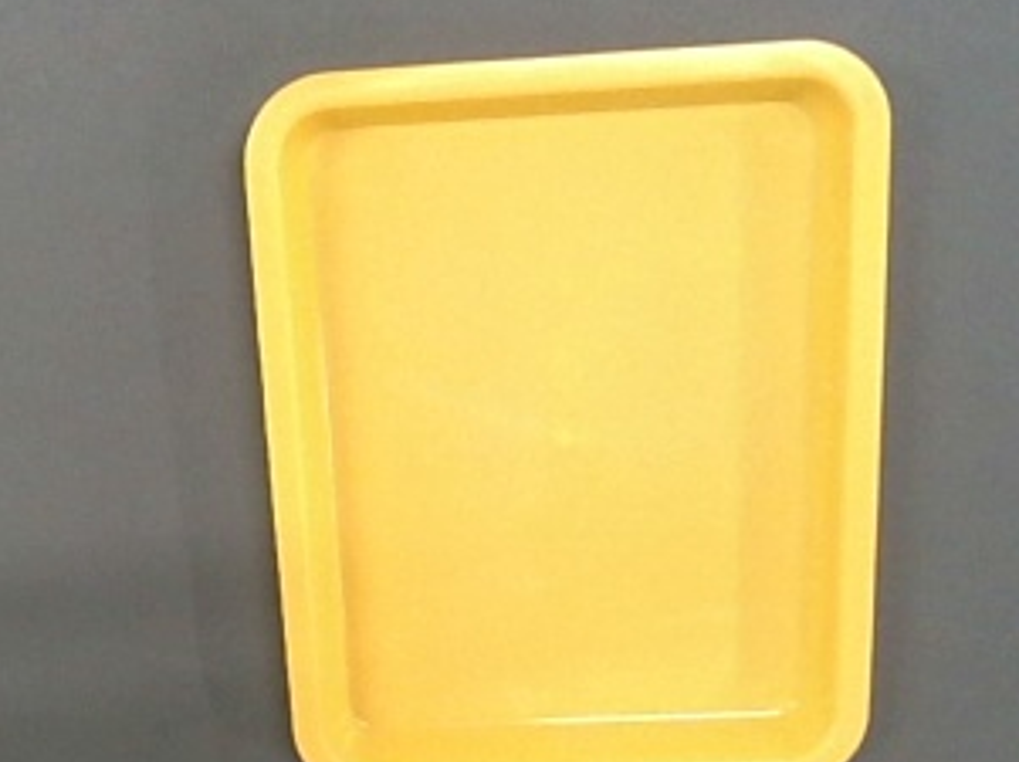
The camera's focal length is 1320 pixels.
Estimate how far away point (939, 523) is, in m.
0.596
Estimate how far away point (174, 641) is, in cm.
64.4
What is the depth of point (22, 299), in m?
0.607
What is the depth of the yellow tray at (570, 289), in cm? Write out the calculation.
Real size ≈ 26.5 cm
Opposite edges: (270, 444), (878, 408)
Size in the image = √((878 − 270)² + (444 − 408)²) = 609 px
Distance from the camera = focal length × real size ÷ size in the image = 1320 × 26.5 ÷ 609 = 57.4 cm
